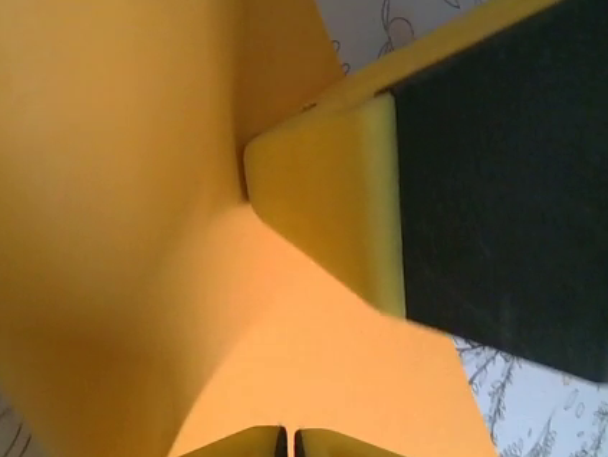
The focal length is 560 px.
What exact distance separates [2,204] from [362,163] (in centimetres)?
5.2

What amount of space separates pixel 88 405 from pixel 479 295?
0.066 meters

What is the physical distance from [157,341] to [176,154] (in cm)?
3.4

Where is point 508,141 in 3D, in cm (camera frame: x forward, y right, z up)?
(7.3, 2.6, 1.1)

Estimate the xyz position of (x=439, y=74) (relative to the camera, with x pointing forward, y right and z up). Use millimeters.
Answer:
(72, 17, 20)

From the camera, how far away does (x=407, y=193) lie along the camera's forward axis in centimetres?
7.9

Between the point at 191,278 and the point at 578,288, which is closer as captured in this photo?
the point at 578,288

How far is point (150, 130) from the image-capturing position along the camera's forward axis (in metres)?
0.095

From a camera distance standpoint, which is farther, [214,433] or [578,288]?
[214,433]

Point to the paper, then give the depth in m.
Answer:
(76, 163), 0.086 m

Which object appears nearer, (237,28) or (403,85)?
(403,85)

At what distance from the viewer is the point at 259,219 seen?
0.358 feet

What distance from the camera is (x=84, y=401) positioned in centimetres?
9.2

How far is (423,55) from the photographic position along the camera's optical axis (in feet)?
0.289

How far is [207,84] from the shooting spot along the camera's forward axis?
10.2 centimetres

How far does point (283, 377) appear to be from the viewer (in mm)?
122

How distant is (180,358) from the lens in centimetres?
10.4

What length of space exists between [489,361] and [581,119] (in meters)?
0.125
